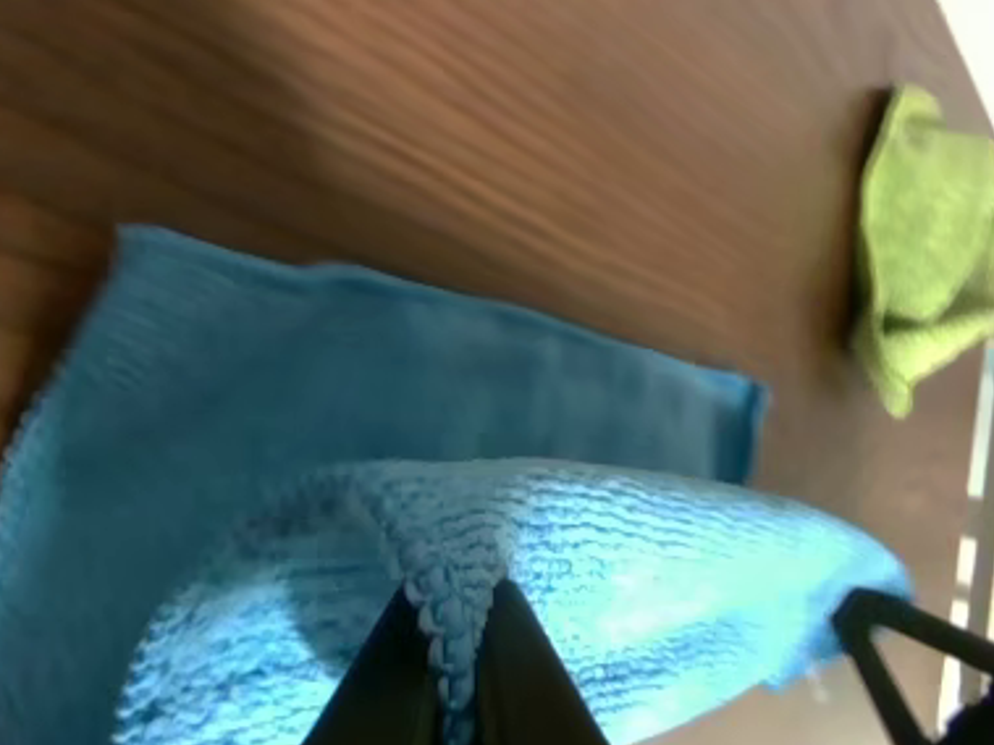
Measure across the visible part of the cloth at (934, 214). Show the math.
Real size ≈ 15.6 cm
Endpoints: (925, 375), (940, 110)
Size in the image = sqrt((940 - 925)^2 + (375 - 110)^2) = 265 px
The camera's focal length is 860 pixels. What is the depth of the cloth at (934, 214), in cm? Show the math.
Depth = focal length * real size / size in the image = 860 * 15.6 / 265 = 50.6 cm
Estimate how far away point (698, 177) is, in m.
0.326
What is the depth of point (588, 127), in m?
0.263
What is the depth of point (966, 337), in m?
0.523
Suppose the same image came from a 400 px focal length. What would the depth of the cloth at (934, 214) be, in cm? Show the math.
Depth = focal length * real size / size in the image = 400 * 15.6 / 265 = 23.5 cm
